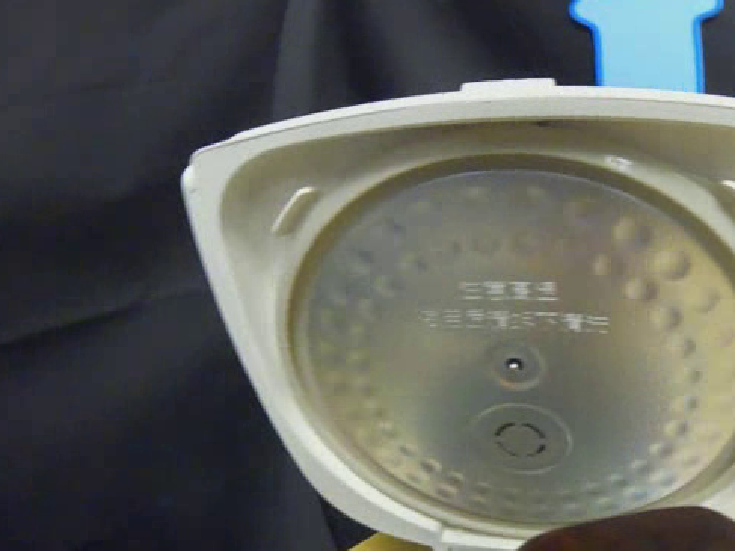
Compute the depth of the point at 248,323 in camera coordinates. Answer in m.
0.190 metres.
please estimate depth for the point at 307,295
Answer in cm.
18.3 centimetres.
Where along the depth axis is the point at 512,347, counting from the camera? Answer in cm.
16.0 centimetres.
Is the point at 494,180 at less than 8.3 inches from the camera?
Yep.
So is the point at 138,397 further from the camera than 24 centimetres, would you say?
Yep.
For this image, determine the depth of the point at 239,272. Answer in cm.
17.9 centimetres.
